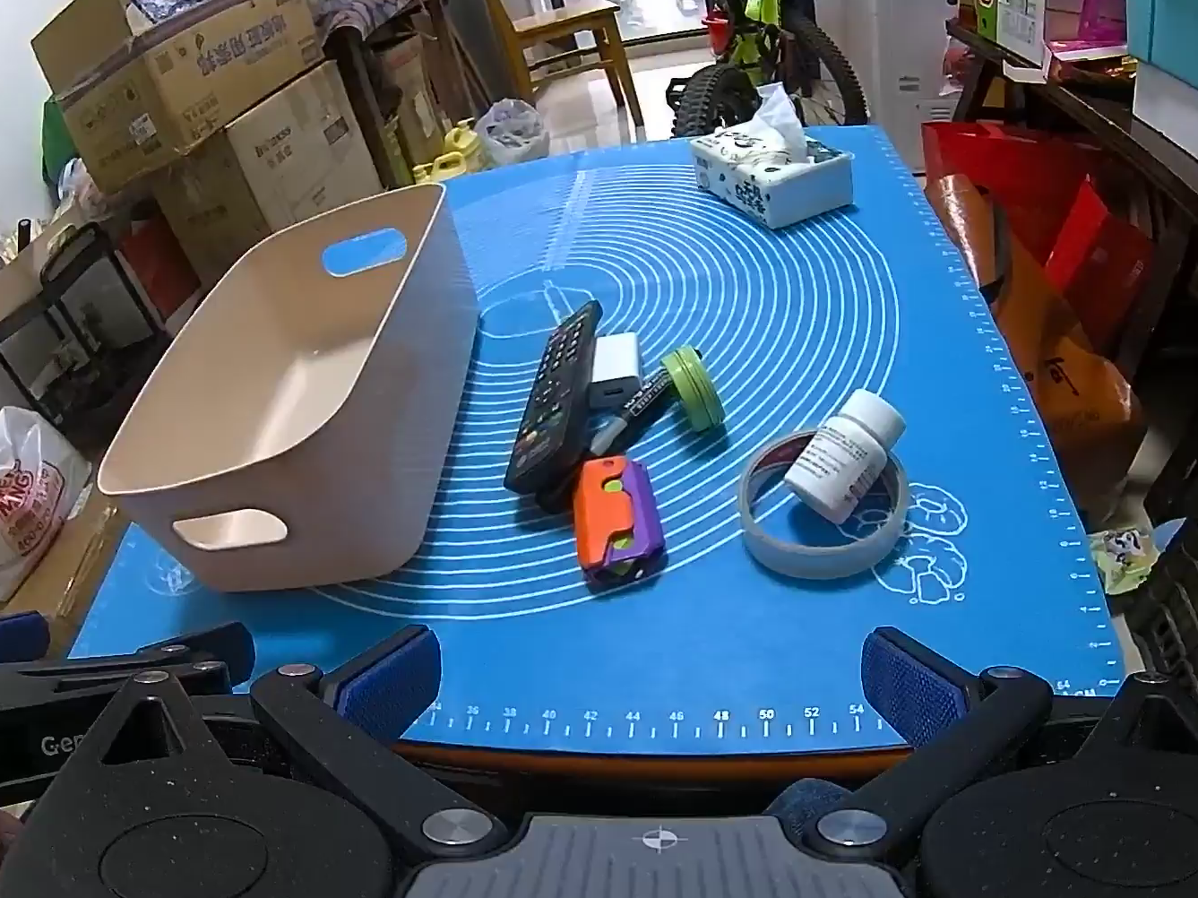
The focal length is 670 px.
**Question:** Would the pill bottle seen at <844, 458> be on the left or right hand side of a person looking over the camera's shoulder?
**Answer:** right

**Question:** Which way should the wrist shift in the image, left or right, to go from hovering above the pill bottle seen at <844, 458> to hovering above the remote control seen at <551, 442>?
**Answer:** left

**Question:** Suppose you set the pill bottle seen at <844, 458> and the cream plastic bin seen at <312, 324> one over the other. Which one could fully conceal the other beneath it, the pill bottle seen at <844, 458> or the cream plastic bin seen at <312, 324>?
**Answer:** the cream plastic bin

